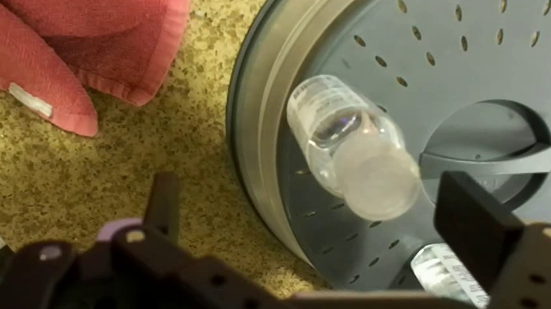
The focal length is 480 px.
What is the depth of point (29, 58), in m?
0.263
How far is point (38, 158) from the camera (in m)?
0.335
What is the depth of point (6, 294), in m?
0.094
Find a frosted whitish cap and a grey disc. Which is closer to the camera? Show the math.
Frosted whitish cap: pixel (379, 182), depth: about 14.7 cm
Grey disc: pixel (475, 30), depth: about 22.4 cm
Depths: 14.7 < 22.4
Answer: frosted whitish cap
